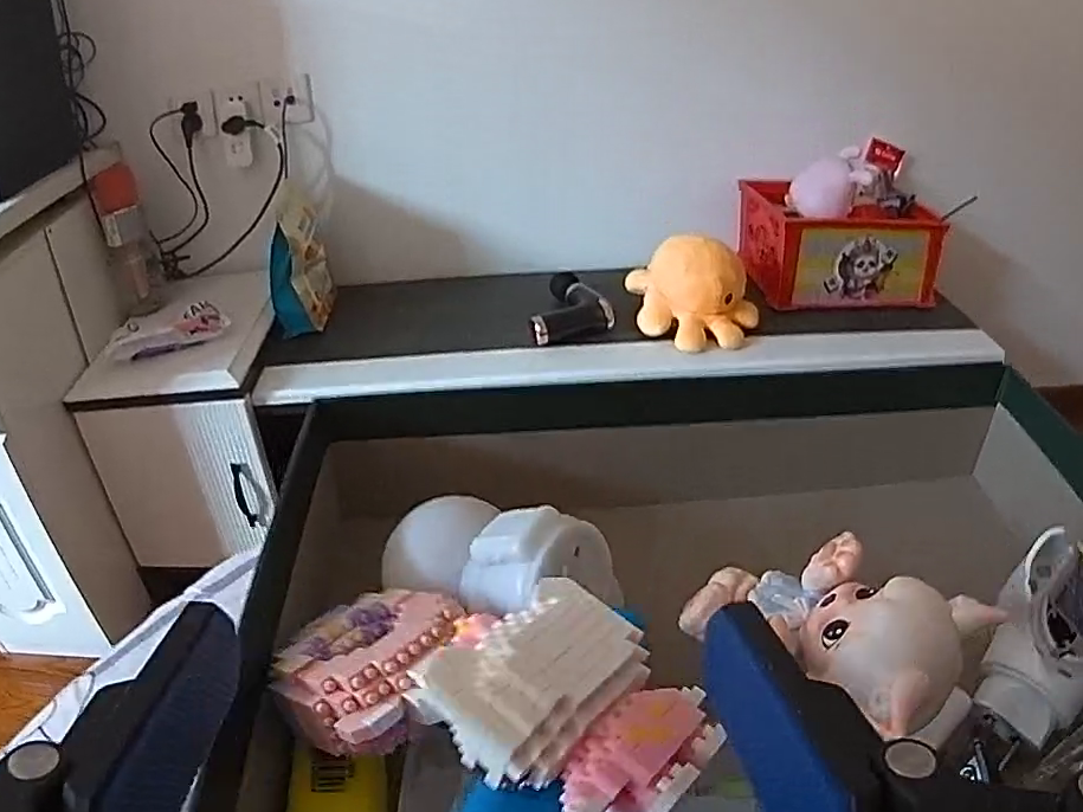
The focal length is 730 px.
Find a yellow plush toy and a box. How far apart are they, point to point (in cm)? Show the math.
Yellow plush toy: pixel (695, 276), depth ≈ 100.0 cm
Box: pixel (866, 259), depth ≈ 105.2 cm
Offset across the image ≈ 33.6 cm
Depth offset = 105.2 − 100.0 = 5.2 cm
Total distance = √(offset across the image² + depth offset²) = √(33.6² + 5.2²) = 34.0 cm
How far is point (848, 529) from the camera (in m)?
0.253
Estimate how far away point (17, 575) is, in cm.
98.4
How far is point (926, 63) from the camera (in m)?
1.052
